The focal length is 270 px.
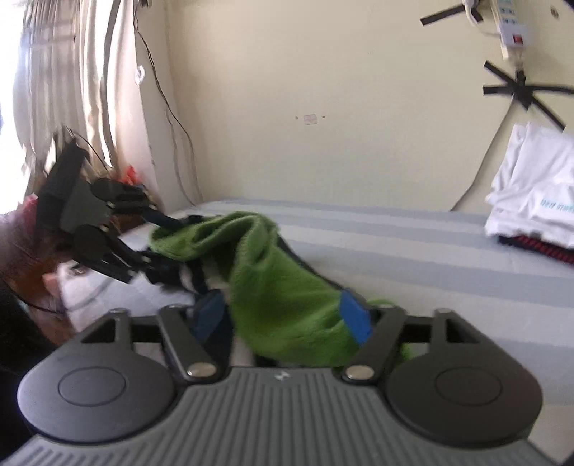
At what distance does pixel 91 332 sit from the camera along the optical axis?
2.64 inches

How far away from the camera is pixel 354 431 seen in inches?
1.58

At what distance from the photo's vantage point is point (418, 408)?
0.043m

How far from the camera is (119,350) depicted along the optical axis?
0.191 ft

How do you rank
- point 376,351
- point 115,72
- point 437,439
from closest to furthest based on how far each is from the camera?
point 437,439 < point 376,351 < point 115,72

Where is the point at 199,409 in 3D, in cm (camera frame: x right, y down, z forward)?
(-1.8, 3.4, 4.4)

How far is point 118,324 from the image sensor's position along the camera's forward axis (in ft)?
0.242

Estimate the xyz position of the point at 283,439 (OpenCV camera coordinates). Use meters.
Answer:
(-0.001, 0.035, 0.039)

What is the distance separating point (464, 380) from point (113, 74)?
1.353 m

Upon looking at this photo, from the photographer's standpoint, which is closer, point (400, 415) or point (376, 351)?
point (400, 415)

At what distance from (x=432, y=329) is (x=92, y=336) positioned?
112mm

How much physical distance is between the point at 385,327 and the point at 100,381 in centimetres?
8.4

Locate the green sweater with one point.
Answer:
[287,286]

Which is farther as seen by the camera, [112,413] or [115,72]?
[115,72]

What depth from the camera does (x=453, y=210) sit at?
0.481m

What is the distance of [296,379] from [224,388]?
0.054 feet

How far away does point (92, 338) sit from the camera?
2.61 inches

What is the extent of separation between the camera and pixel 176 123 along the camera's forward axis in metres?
0.871

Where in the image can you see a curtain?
(72, 89)
